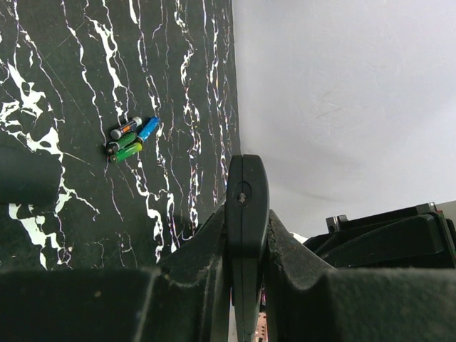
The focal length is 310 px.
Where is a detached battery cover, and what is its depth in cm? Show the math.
Location: (17, 174)
Edges: (14, 202), (20, 149)
Span in pixels = sqrt((20 - 14)**2 + (202 - 149)**2) = 53 px
True span ~ 3.8 cm
Depth = focal length * true span / span in pixels = 310 * 3.8 / 53 = 22.2 cm
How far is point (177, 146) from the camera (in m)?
0.446
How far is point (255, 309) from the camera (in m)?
0.111
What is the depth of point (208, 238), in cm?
10.0
